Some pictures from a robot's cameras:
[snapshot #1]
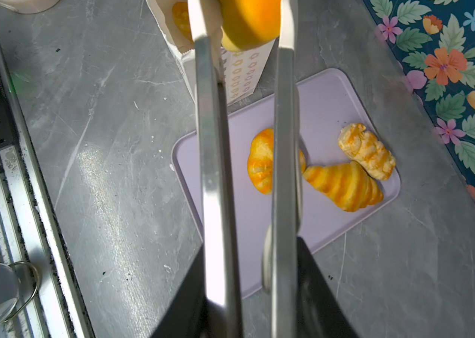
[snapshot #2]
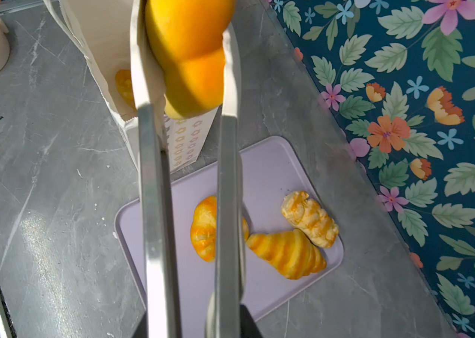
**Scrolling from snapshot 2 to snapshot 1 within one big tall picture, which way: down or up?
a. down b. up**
a

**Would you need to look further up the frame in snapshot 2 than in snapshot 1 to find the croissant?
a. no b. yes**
a

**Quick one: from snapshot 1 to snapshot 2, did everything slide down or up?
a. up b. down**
b

